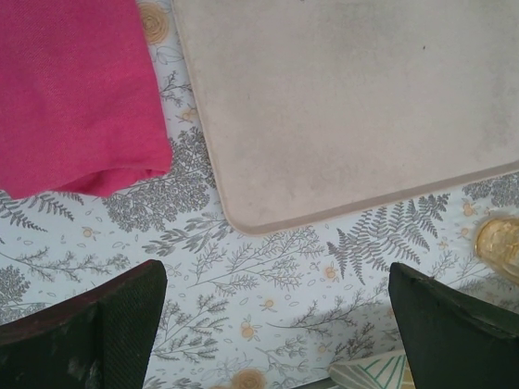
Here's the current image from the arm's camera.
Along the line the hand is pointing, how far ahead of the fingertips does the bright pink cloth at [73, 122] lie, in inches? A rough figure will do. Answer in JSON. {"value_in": 7}
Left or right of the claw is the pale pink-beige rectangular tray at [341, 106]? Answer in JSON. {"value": "right"}
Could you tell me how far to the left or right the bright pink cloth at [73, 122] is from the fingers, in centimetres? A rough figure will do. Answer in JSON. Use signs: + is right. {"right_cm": -17}
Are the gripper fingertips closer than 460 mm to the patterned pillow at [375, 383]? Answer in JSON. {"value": true}
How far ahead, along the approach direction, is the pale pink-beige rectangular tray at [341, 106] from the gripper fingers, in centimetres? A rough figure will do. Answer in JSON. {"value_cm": 26}
